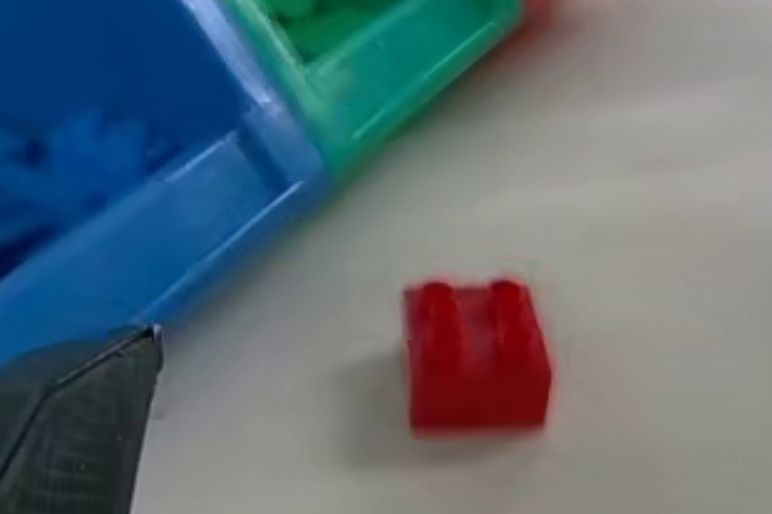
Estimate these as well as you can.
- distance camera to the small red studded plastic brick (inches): 8.6
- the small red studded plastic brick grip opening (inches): 1.2
